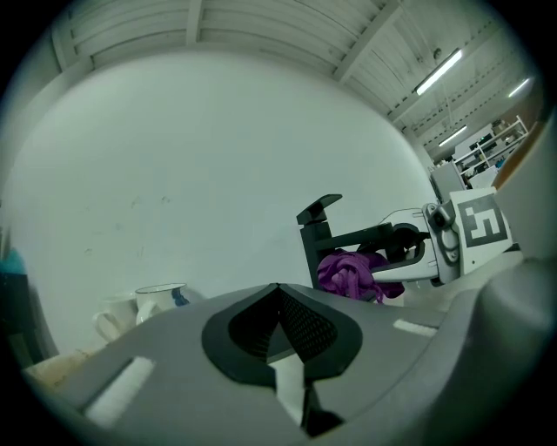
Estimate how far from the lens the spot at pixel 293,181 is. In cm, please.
The depth is 31.3 cm.
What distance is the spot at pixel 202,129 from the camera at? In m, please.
Around 0.271 m.
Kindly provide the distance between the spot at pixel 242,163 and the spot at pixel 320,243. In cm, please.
~23.9 cm
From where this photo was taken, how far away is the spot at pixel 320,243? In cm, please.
It's 20.3 cm away.
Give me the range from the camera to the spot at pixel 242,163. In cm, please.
Around 28.1 cm.
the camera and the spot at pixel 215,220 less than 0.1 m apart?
no
